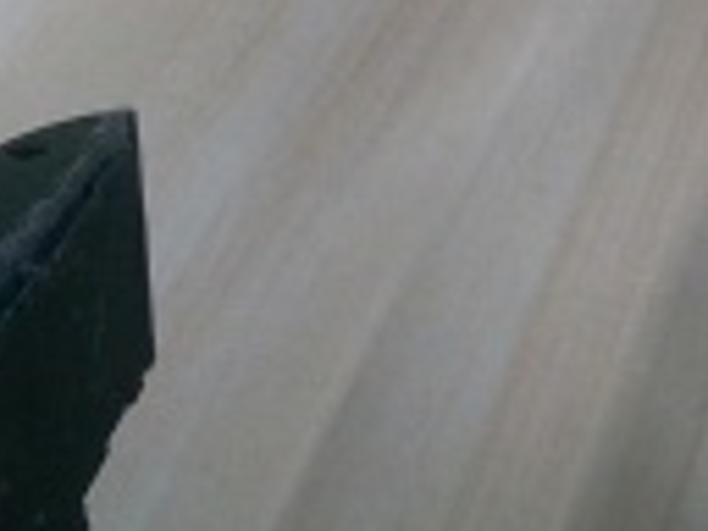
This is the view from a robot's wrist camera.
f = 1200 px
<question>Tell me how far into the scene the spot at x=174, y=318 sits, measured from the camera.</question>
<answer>About 14.7 cm from the camera.</answer>
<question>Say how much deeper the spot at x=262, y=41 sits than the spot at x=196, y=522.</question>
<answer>Approximately 2.1 cm.</answer>
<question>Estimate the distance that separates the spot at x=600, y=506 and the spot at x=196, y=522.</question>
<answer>The distance is about 4.5 cm.</answer>
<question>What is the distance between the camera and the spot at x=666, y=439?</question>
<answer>About 13.9 cm.</answer>
